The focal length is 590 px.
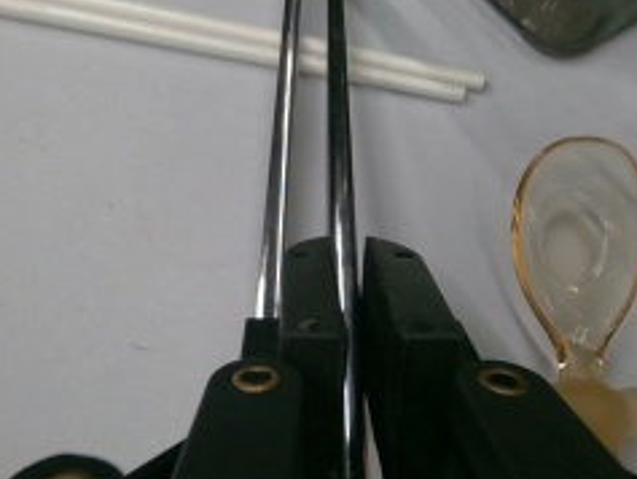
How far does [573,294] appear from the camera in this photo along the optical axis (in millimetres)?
127

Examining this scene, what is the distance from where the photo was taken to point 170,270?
0.136m

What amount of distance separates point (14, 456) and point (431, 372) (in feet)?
0.315

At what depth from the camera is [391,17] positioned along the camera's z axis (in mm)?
165

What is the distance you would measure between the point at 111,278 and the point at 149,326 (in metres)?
0.016

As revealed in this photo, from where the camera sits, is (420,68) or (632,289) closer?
(632,289)

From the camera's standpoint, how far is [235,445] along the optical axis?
0.191 ft

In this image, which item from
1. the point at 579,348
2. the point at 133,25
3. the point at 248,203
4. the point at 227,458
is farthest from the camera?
the point at 133,25

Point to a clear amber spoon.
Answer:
(581,235)

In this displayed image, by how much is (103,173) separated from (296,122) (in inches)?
2.06

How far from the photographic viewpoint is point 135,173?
0.488ft

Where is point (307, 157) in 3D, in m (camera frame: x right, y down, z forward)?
(-0.003, -0.021, 0.147)

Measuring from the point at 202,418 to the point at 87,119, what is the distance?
0.394ft

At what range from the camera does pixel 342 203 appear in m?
0.126

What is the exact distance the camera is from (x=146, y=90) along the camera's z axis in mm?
161

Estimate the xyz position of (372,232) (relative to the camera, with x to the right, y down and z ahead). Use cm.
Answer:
(1.2, -0.2, 13.5)

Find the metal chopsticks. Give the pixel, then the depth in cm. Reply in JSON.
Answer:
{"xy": [337, 95], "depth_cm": 14.8}

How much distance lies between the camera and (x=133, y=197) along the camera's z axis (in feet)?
0.477

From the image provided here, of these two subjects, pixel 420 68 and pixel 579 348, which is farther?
pixel 420 68
